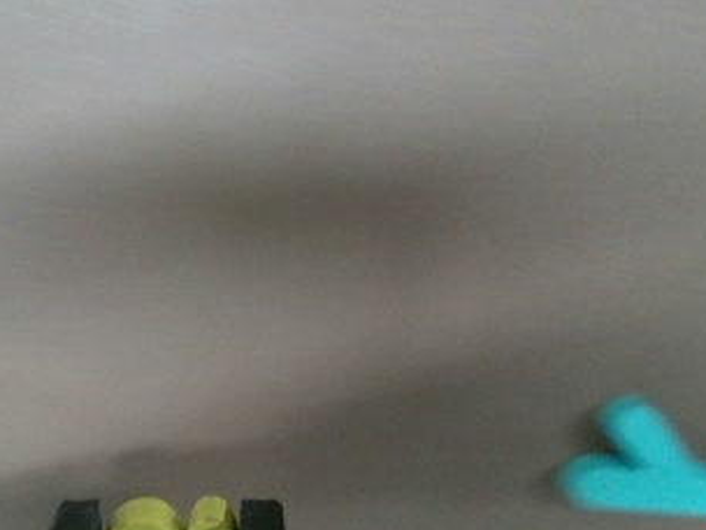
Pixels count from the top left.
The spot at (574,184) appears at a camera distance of 19 centimetres.
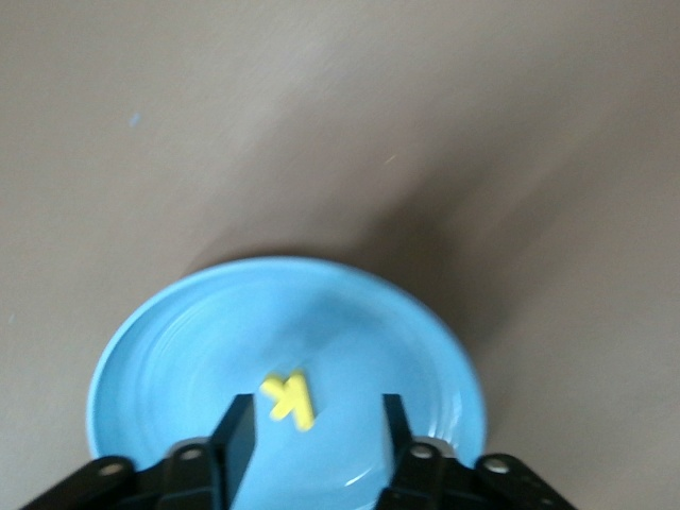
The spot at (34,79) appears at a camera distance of 18 centimetres.
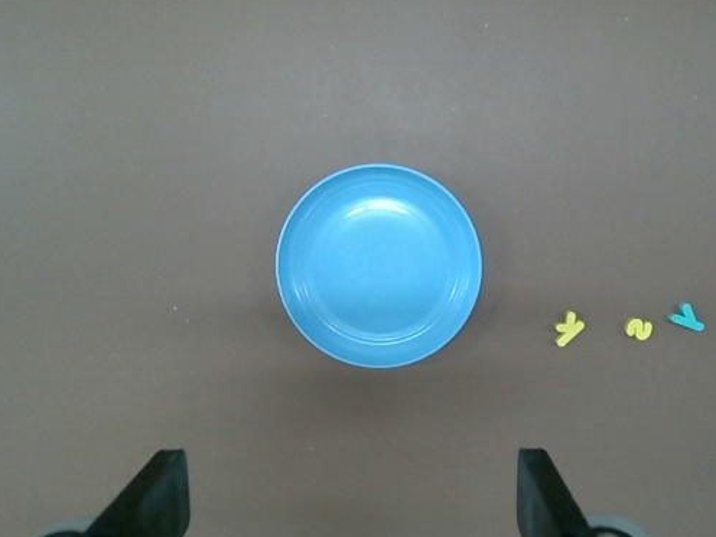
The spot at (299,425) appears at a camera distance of 59 centimetres.
